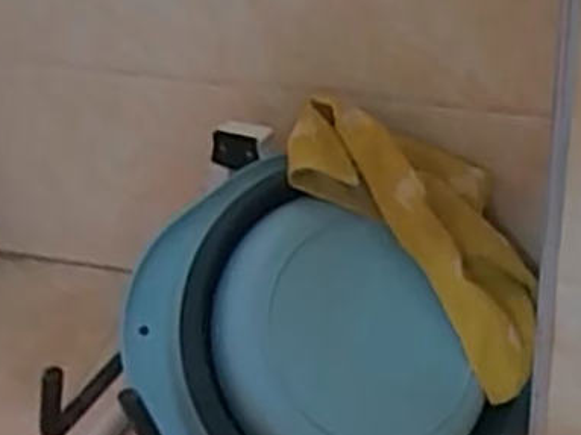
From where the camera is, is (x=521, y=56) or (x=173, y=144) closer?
(x=521, y=56)

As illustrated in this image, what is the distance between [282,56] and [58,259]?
44.2cm

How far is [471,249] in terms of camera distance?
91.9 cm

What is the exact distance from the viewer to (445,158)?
934 mm

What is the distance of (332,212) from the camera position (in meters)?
0.870

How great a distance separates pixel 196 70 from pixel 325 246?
0.250 meters

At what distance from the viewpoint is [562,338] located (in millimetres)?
767

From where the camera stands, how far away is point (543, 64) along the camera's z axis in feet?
2.827

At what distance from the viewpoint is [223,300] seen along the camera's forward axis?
82.8 centimetres

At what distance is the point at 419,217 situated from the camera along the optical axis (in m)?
0.865

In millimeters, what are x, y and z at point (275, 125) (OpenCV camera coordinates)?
(-14, -94, 995)

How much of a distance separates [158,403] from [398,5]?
41.5cm

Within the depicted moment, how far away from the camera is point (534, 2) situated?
0.825 metres

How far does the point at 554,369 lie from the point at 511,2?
322 mm

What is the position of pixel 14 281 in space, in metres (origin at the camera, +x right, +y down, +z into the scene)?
(-0.326, 0.077, 1.213)

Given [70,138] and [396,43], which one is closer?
[396,43]

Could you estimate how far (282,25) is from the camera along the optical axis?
0.935m

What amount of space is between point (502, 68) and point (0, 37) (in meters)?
0.507

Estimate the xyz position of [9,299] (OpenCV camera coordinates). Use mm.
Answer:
(-320, 95, 1174)

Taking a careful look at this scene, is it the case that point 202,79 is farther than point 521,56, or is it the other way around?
point 202,79

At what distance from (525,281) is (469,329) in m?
0.083
